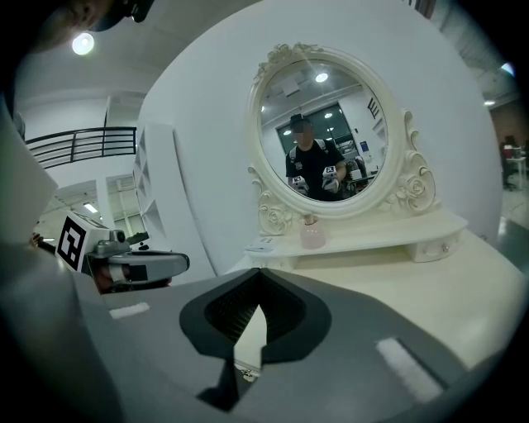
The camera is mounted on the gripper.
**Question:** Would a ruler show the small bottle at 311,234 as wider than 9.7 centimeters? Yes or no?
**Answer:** No.

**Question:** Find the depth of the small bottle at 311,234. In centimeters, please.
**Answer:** Roughly 34.9 centimeters.

